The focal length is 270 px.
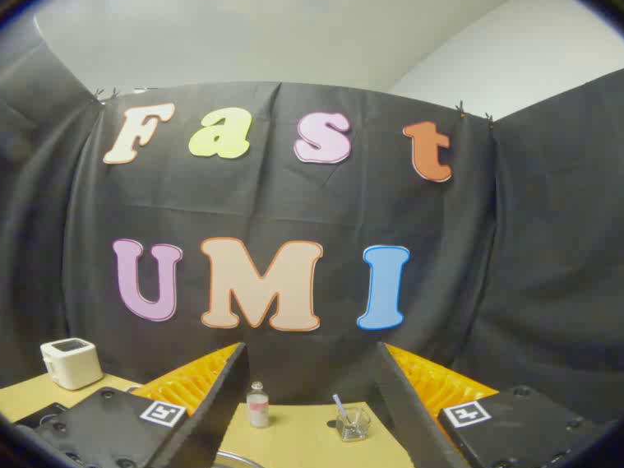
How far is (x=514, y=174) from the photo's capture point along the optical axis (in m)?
0.691

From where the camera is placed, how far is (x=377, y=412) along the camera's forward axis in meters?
0.647

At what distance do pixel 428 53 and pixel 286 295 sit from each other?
2.260 meters

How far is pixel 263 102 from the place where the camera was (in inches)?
30.68

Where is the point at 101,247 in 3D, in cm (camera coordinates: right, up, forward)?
(-67.6, -4.8, 65.0)

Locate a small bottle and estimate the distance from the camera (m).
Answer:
(256, 405), 0.488 m

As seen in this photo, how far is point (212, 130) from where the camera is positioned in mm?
738

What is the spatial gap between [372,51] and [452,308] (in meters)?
2.089

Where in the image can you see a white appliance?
[71,363]

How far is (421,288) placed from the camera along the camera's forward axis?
0.728 m

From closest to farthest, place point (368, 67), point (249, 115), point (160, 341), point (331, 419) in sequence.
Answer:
point (331, 419), point (160, 341), point (249, 115), point (368, 67)

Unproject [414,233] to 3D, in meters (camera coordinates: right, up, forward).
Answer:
(0.306, 0.003, 0.746)

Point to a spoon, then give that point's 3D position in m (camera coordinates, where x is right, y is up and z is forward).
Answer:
[339, 404], at (0.067, -0.479, 0.528)

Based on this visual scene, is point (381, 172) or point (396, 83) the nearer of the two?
point (381, 172)

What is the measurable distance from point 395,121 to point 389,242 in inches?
19.05

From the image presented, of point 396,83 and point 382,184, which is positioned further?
point 396,83

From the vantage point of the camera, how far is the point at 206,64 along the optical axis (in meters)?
1.521

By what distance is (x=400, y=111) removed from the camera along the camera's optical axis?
0.823 metres

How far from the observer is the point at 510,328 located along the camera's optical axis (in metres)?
0.572

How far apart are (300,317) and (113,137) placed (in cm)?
93.5
